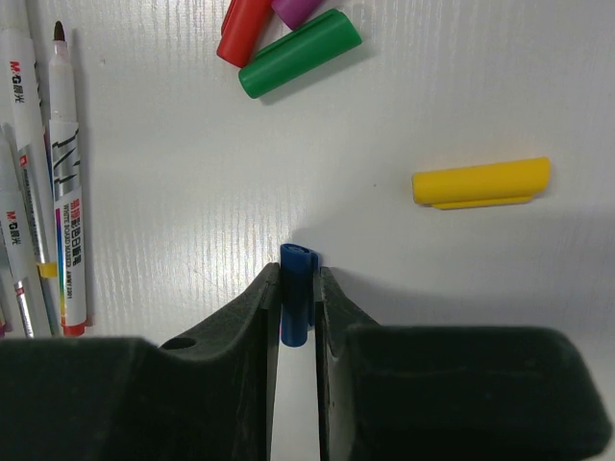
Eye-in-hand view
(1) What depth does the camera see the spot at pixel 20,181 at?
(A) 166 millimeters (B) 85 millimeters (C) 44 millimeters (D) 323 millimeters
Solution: A
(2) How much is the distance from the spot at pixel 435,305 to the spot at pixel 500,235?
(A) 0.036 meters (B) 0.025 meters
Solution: A
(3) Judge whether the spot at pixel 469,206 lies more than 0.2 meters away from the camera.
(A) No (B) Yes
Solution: A
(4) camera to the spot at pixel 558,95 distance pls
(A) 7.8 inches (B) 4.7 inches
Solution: B
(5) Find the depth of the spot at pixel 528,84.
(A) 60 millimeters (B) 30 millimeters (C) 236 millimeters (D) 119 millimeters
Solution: D
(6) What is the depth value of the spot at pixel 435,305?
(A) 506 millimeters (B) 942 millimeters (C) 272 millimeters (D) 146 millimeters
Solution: D
